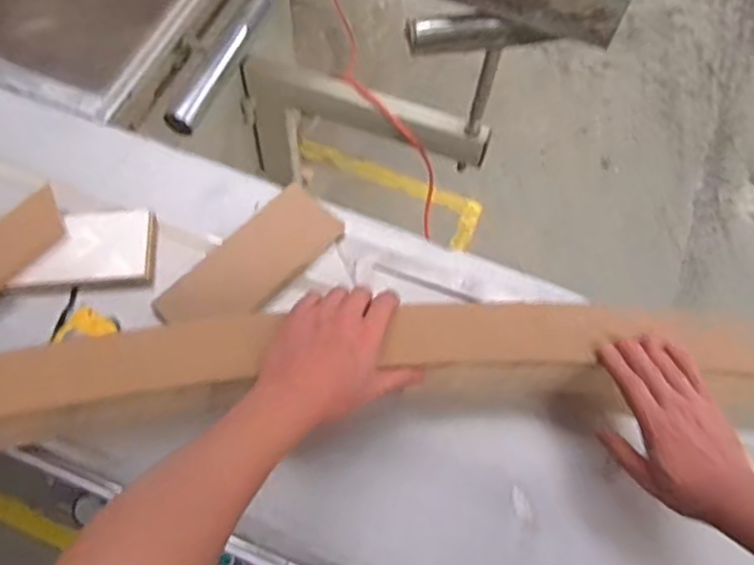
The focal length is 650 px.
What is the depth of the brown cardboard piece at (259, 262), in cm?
74.0
